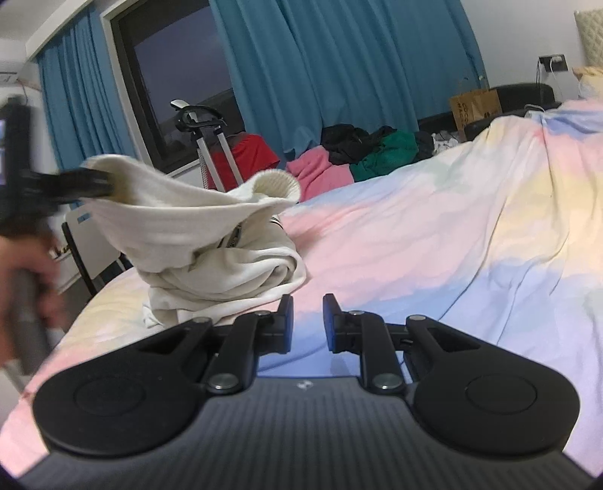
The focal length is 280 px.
<question>The spot at (410,71) is how far from the camera?</question>
<answer>1.47 m</answer>
<question>Does the photo show a pastel bedsheet? Return a boolean.</question>
<answer>True</answer>
<question>What's the depth to the spot at (315,169)?</question>
<answer>1.46 m</answer>
